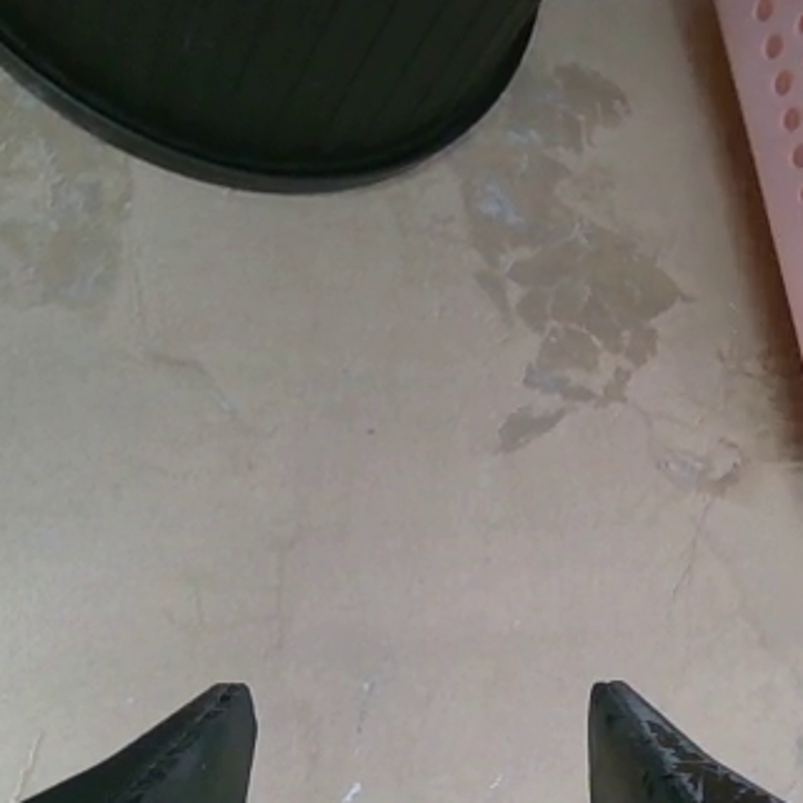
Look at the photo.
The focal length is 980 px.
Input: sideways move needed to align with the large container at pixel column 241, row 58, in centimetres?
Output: I'd say 5.8 centimetres to the left.
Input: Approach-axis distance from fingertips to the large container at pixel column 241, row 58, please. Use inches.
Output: Something like 8.3 inches.
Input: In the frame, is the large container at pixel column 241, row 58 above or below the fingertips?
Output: In the frame, the large container at pixel column 241, row 58 is above the fingertips.
